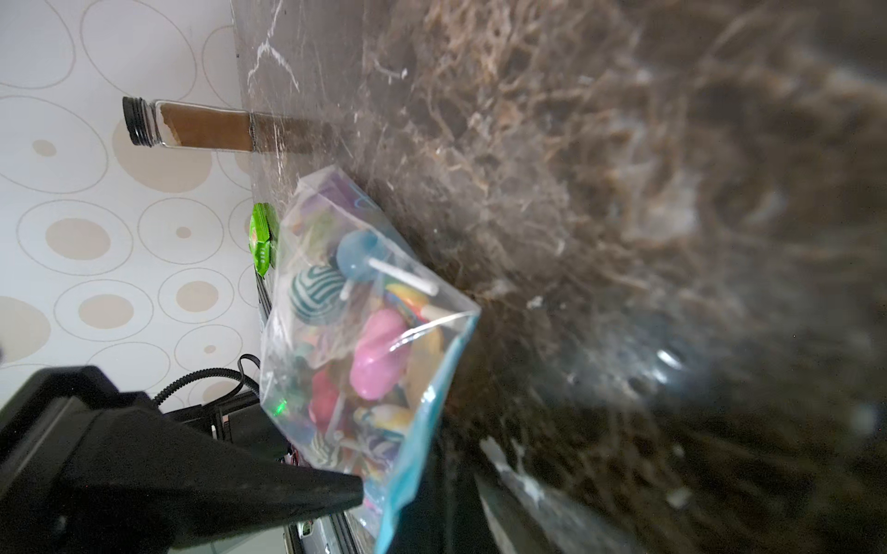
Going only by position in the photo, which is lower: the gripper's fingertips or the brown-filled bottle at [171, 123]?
In the photo, the gripper's fingertips appear lower than the brown-filled bottle at [171, 123].
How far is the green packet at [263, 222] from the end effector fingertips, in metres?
I'd put it at 0.362 m.
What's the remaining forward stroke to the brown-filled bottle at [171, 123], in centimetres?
Estimated 27.8 cm.
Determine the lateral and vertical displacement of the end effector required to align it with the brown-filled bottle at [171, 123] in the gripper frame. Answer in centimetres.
You'd move 27.6 cm to the left and 7.6 cm up.
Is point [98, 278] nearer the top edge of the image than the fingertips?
Yes.
